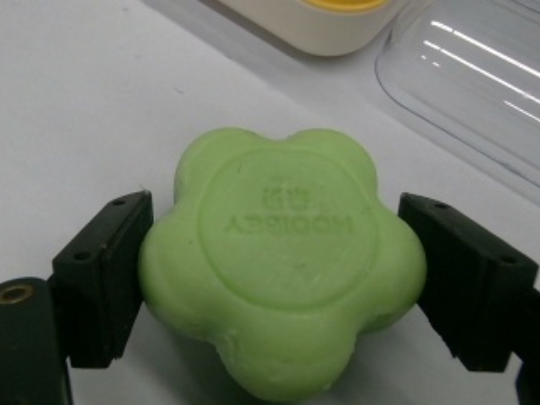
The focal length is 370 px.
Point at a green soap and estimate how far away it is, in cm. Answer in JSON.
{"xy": [280, 267], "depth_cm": 6.7}
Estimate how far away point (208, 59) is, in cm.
14.9
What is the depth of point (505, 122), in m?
0.14
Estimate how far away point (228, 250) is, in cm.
6.8
